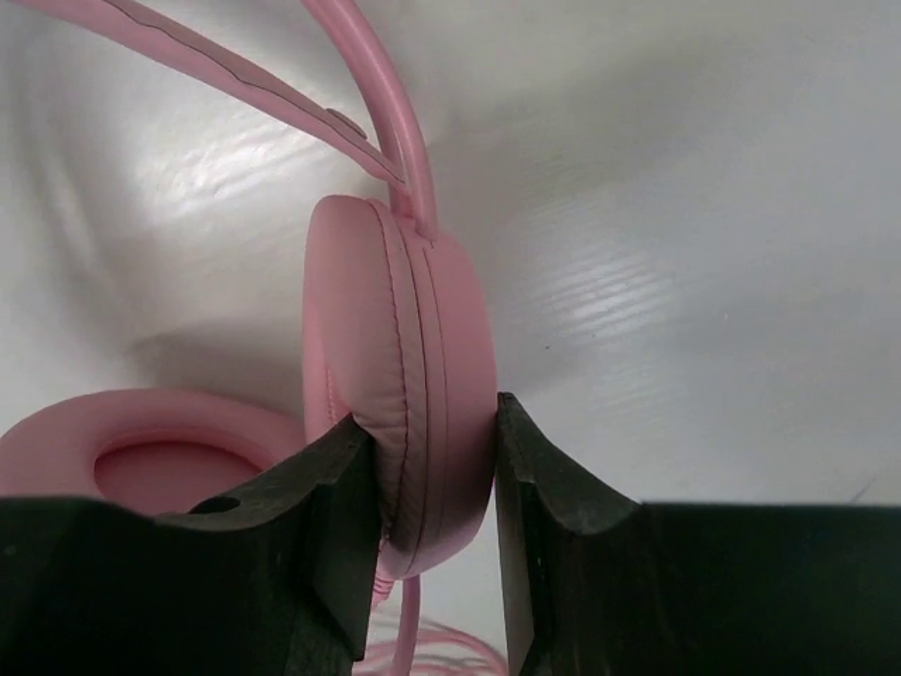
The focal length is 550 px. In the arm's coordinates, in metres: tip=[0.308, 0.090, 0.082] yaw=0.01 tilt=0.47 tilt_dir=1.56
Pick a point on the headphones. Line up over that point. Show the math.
Headphones: at (399, 351)
Where the gripper would land: (441, 404)
Offset right in the picture ≈ -0.008 m
Offset up in the picture ≈ 0.028 m
Picture right, in the arm's axes = (cos(yaw), sin(yaw)) = (cos(0.01), sin(0.01)) = (1.000, 0.010)
Picture up, in the arm's axes = (-sin(yaw), cos(yaw)) = (-0.010, 1.000)
Move = offset right × picture right + offset up × picture up = -0.008 × (1.000, 0.010) + 0.028 × (-0.010, 1.000) = (-0.008, 0.028) m
Target = tip + move = (0.308, 0.090) + (-0.008, 0.028) = (0.300, 0.118) m
Length of the move = √((-0.008)² + 0.028²) = 0.029 m
Lined up before moving (within 0.02 m)? 0.029 ≥ 0.02, so no
